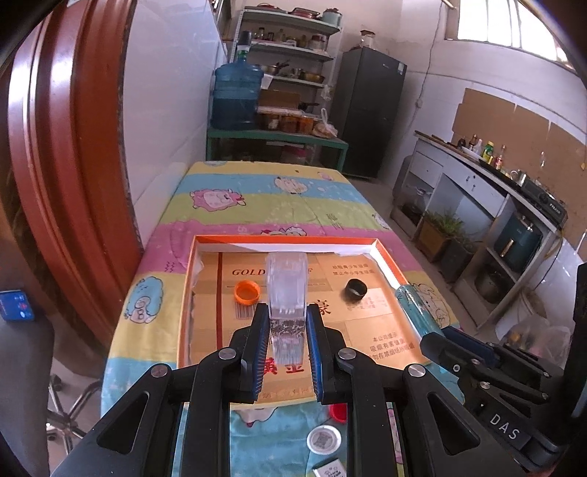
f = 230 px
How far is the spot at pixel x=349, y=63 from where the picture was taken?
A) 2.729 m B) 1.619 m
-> B
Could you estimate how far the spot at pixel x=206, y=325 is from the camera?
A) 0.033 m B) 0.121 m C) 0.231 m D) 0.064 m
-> C
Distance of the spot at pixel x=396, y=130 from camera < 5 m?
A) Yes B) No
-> A
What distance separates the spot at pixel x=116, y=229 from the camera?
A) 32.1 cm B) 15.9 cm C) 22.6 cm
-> C
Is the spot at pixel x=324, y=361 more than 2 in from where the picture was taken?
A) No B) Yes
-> B
